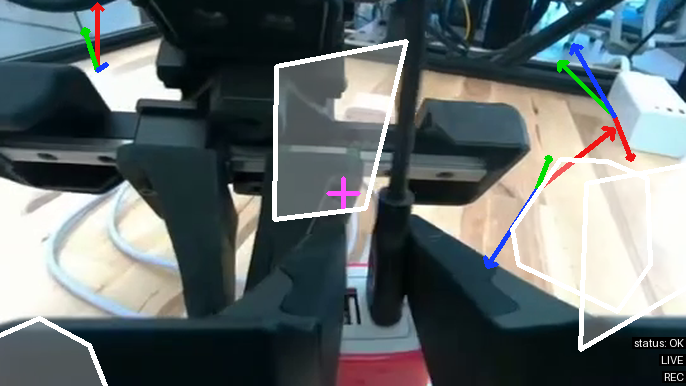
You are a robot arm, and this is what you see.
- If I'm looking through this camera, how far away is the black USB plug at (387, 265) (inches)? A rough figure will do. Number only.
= 4
